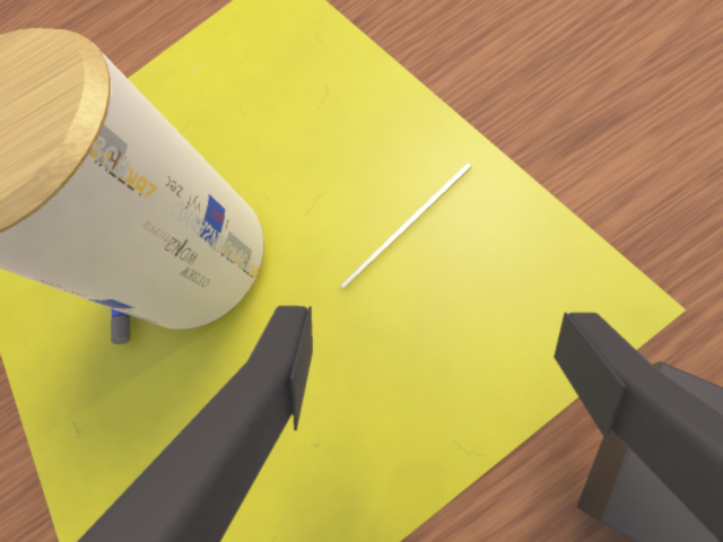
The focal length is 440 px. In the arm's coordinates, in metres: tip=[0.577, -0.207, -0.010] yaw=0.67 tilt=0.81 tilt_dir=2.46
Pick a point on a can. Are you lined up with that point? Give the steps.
Can: at (112, 191)
Where the gripper would land, going straight down: (445, 363)
Gap right in the image ≈ -0.089 m
Gap up in the image ≈ 0.036 m
Image right, in the arm's axes = (cos(yaw), sin(yaw)) = (cos(0.67), sin(0.67)) = (0.784, 0.621)
Image up, in the arm's axes = (-sin(yaw), cos(yaw)) = (-0.621, 0.784)
Move = gap right × image right + gap up × image up = -0.089 × (0.784, 0.621) + 0.036 × (-0.621, 0.784) = (-0.092, -0.027) m
Target = tip + move = (0.577, -0.207) + (-0.092, -0.027) = (0.485, -0.234) m
Length of the move = √((-0.092)² + (-0.027)²) = 0.096 m
Lined up (within 0.02 m)? 0.096 ≥ 0.02, so no
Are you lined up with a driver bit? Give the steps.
Driver bit: at (406, 227)
Where the gripper would land, going straight down: (445, 363)
Gap right in the image ≈ -0.016 m
Gap up in the image ≈ 0.061 m
Image right, in the arm's axes = (cos(yaw), sin(yaw)) = (cos(0.67), sin(0.67)) = (0.784, 0.621)
Image up, in the arm's axes = (-sin(yaw), cos(yaw)) = (-0.621, 0.784)
Move = gap right × image right + gap up × image up = -0.016 × (0.784, 0.621) + 0.061 × (-0.621, 0.784) = (-0.050, 0.038) m
Target = tip + move = (0.577, -0.207) + (-0.050, 0.038) = (0.527, -0.169) m
Length of the move = √((-0.050)² + 0.038²) = 0.063 m
Lined up (within 0.02 m)? 0.063 ≥ 0.02, so no
